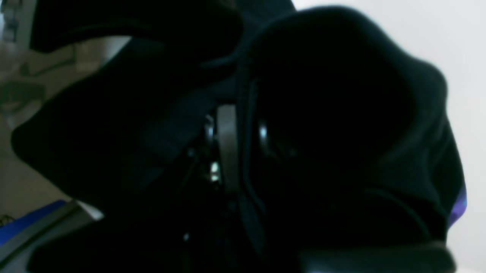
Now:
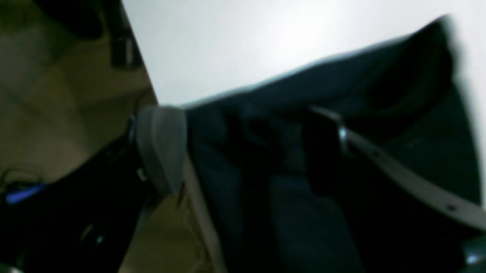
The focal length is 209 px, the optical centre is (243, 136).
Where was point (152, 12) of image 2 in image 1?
out of view
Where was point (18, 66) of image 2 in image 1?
out of view
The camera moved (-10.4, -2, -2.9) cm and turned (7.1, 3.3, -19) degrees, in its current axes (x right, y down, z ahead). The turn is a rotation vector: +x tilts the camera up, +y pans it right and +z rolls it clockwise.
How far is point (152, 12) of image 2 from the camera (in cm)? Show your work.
Same point in image 1: out of view, so can't triangulate
Depth ≈ 17.7 cm
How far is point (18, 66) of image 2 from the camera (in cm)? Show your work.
Same point in image 1: out of view, so can't triangulate
Depth ≈ 80.0 cm
